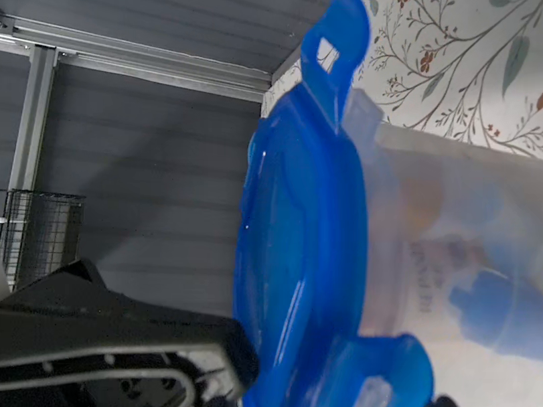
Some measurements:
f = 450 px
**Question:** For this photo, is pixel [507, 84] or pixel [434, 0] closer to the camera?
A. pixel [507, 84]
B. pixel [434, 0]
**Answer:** A

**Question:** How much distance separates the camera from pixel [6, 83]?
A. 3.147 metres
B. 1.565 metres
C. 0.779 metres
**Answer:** C

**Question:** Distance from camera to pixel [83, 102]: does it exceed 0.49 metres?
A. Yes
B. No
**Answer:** A

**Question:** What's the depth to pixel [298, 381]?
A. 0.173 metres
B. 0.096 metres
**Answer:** B

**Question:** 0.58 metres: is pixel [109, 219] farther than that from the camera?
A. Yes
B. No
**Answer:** A

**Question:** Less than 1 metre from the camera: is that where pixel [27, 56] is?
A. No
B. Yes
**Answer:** B

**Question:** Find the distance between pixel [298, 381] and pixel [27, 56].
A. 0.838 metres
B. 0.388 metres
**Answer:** A

